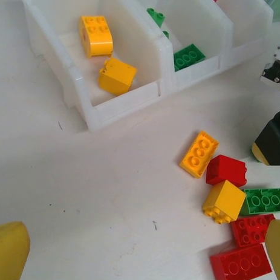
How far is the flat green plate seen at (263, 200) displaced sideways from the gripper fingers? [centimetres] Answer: 15.9 centimetres to the right to line up with the flat green plate seen at (263, 200).
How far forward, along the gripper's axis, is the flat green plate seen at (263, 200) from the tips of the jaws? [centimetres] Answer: Around 18.4 centimetres to go.
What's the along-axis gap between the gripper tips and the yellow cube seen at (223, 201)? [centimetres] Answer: 15.4 centimetres ahead.
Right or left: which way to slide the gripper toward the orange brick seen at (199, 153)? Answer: I'd say right.
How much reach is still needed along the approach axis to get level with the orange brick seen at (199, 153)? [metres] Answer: 0.218 metres or so.
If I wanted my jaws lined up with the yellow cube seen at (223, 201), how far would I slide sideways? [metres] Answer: My estimate is 0.093 metres to the right.
